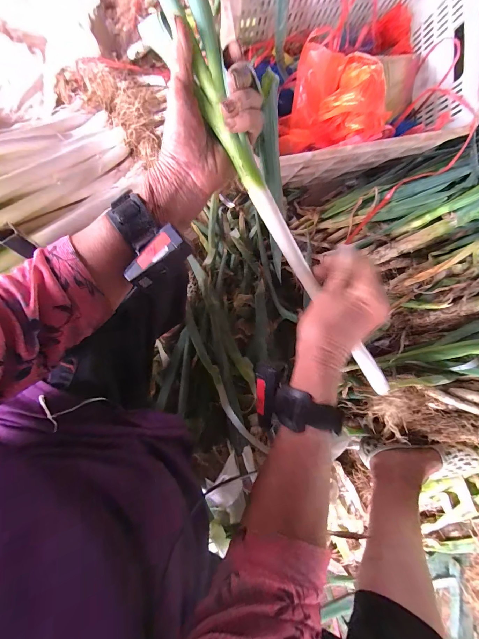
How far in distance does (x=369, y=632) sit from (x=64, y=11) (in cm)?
159.2

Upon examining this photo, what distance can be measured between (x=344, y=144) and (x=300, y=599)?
0.712 meters

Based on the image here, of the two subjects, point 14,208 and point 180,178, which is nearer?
point 180,178

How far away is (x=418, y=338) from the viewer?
608mm

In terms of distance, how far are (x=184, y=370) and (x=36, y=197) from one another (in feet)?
1.391

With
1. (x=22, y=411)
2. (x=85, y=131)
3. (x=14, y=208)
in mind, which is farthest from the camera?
(x=85, y=131)

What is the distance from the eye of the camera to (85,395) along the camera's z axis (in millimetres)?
337

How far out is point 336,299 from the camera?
259mm

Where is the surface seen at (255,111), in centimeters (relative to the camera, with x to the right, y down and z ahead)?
(1.4, -19.2, 25.7)

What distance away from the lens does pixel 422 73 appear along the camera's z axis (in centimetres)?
68.3

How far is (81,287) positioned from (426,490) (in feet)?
2.615

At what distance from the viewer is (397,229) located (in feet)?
2.139

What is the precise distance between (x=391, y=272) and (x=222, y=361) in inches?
17.88

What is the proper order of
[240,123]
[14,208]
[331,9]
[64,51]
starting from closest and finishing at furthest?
[240,123]
[14,208]
[331,9]
[64,51]

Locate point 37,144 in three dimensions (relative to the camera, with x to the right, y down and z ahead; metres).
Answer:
(-0.353, -0.307, 0.489)

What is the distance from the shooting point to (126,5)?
0.747 m

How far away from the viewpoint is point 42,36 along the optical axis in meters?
0.977

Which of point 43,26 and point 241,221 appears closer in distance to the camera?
point 241,221

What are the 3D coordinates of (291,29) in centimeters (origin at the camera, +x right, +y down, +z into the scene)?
(11.8, -65.8, 63.3)

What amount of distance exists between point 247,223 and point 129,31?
1.948 ft

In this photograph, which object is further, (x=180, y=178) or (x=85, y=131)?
(x=85, y=131)

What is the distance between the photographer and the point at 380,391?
1.065 ft

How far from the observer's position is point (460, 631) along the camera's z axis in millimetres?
652
